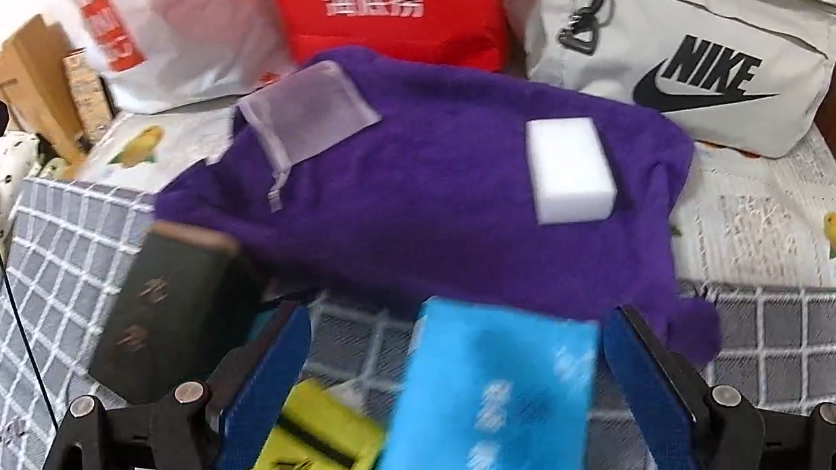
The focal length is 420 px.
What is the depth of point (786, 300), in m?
0.223
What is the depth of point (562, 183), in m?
0.273
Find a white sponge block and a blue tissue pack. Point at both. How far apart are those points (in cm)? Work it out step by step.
White sponge block: pixel (571, 170), depth ≈ 27.9 cm
Blue tissue pack: pixel (483, 452), depth ≈ 14.9 cm
Gap across the image ≈ 14.1 cm
Depth gap = 27.9 - 14.9 = 13.0 cm
Straight-line distance = √(gap across the image² + depth gap²) = √(14.1² + 13.0²) = 19.2 cm
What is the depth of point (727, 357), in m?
0.215
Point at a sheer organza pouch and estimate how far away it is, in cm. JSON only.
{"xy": [306, 113], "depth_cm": 34.3}
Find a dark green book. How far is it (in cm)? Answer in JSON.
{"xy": [173, 310], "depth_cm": 18.7}
